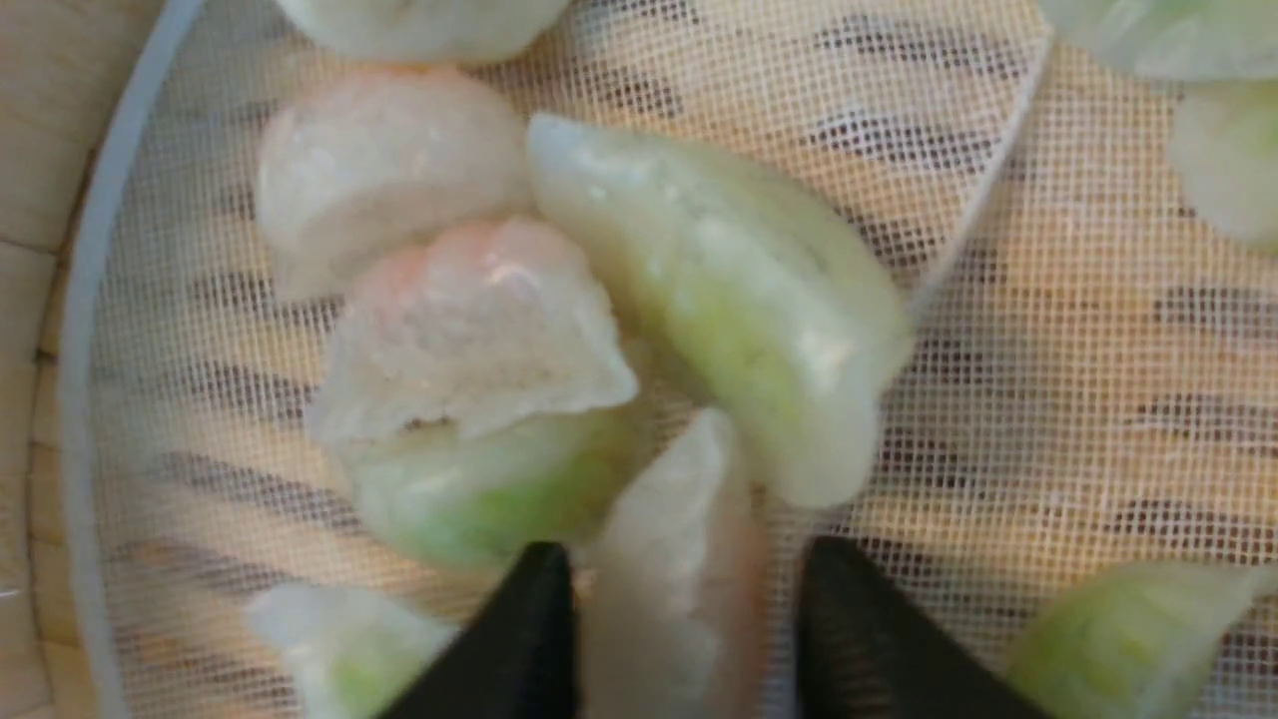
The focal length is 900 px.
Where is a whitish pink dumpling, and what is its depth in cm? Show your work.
Location: (392, 151)
Edges: (258, 220), (514, 108)
Apparent span = √((514 - 258)² + (220 - 108)²) = 279 px
Real span ≈ 3.6 cm
Distance from the camera = focal length × real span / apparent span = 900 × 3.6 / 279 = 11.6 cm
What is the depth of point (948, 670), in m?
0.083
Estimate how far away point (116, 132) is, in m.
0.135
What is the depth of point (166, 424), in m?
0.133
